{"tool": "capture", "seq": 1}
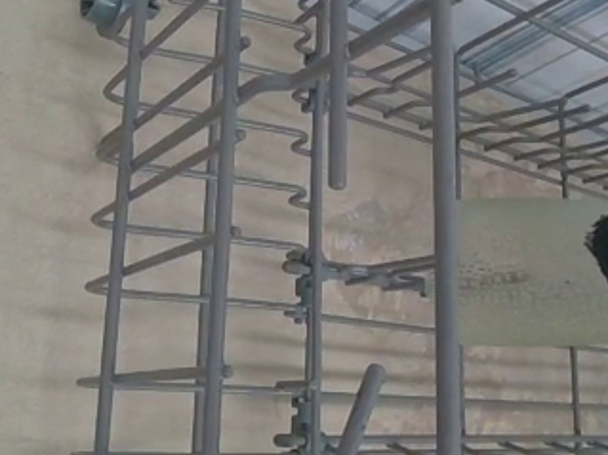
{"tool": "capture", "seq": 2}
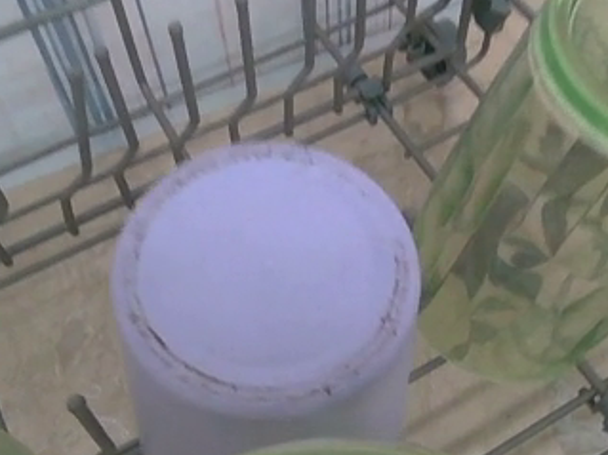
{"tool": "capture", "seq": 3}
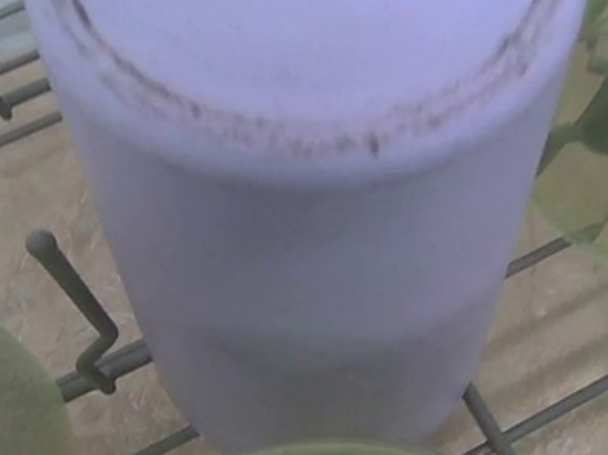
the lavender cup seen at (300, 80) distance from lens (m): 0.068
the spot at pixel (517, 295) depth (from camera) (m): 0.237
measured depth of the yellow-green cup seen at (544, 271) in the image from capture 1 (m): 0.346
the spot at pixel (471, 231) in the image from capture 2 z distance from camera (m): 0.211
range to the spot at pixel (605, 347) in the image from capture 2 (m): 0.313
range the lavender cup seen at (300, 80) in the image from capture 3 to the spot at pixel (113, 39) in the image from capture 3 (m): 0.018
